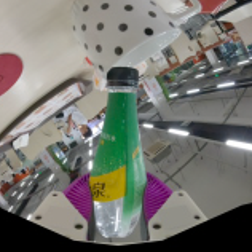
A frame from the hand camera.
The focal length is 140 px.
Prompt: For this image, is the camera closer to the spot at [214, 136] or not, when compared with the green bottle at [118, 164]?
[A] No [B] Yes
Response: [A] No

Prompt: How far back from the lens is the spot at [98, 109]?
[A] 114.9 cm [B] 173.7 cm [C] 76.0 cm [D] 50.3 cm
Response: [C] 76.0 cm

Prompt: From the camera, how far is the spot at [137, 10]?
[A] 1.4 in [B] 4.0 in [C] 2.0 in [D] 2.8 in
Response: [D] 2.8 in

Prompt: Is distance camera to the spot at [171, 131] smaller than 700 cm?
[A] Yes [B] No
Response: [A] Yes

